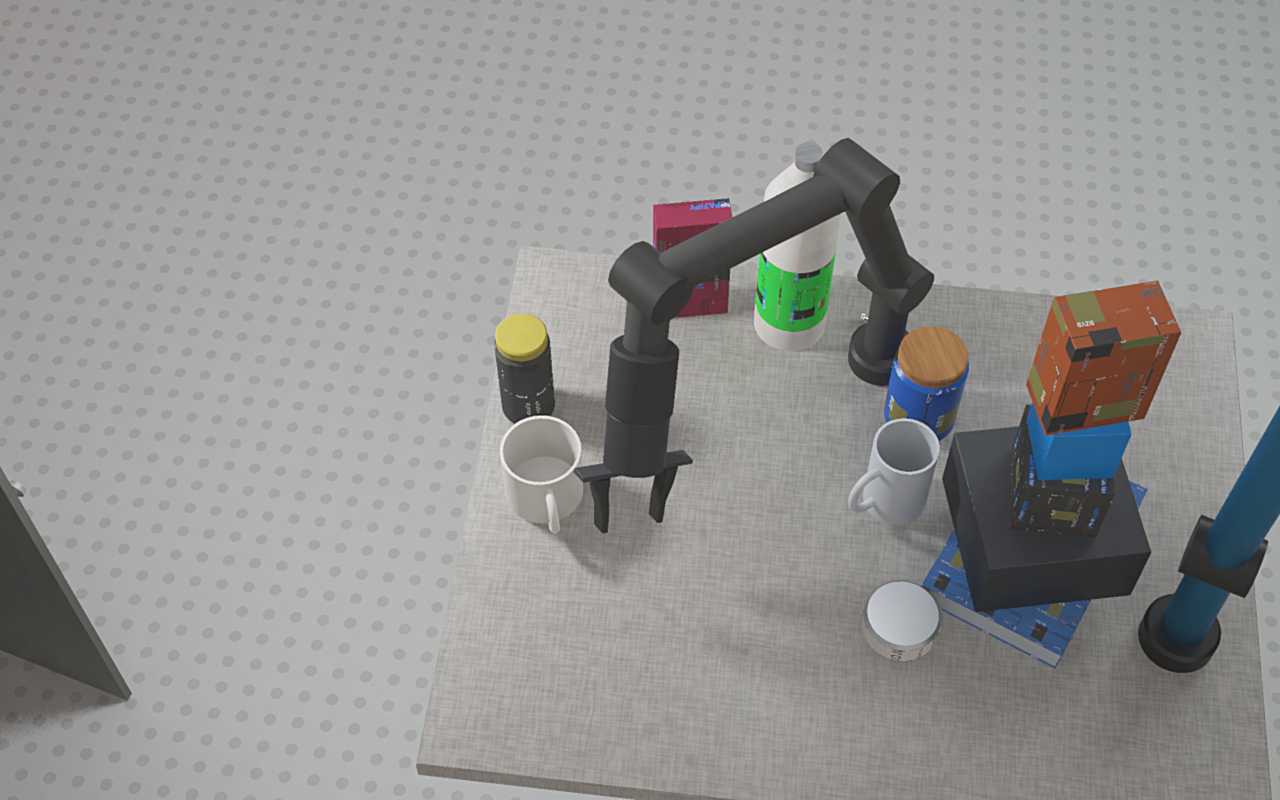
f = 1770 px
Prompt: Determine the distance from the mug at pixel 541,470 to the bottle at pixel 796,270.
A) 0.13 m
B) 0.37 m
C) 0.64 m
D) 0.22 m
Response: B

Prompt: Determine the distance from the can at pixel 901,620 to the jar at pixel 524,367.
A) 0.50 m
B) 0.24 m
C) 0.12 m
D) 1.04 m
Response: A

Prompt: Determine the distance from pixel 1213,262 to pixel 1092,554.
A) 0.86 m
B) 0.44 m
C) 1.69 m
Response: C

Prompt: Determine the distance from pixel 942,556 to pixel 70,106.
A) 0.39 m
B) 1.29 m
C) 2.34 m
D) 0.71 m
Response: C

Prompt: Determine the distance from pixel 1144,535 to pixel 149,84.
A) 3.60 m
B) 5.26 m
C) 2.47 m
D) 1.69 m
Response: C

